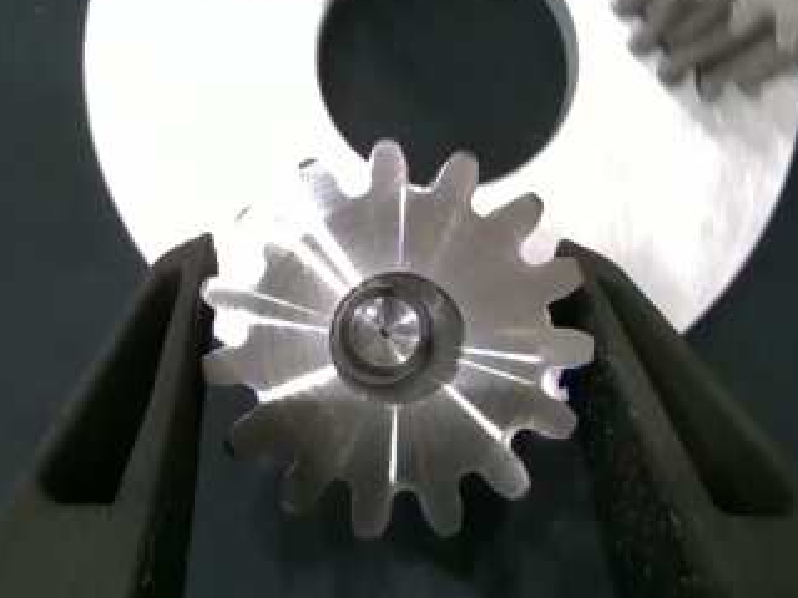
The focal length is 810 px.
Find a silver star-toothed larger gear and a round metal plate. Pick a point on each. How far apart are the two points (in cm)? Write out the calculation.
Silver star-toothed larger gear: pixel (400, 352), depth ≈ 10.0 cm
Round metal plate: pixel (654, 175), depth ≈ 15.7 cm
Difference in the image plane ≈ 6.3 cm
Depth difference = 15.7 - 10.0 = 5.7 cm
Straight-line distance = sqrt(difference in the image plane^2 + depth difference^2) = sqrt(6.3^2 + 5.7^2) = 8.5 cm
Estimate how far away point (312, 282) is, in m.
0.10
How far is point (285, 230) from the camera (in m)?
0.10
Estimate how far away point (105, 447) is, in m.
0.09
